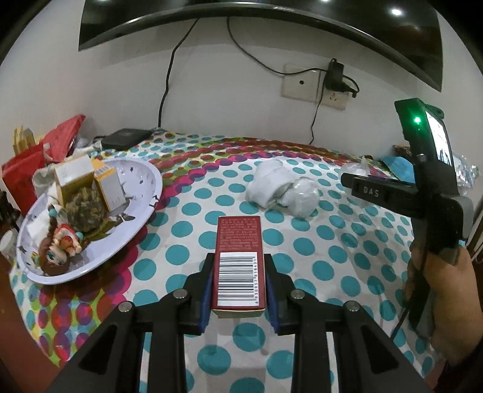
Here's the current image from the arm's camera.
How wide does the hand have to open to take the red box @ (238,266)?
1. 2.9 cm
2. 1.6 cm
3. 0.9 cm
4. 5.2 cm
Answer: 1
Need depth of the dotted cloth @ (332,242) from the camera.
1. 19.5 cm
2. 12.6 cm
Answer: 1
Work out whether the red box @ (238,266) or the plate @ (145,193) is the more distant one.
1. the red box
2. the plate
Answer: 2
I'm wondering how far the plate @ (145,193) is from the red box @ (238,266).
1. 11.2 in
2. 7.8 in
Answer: 2
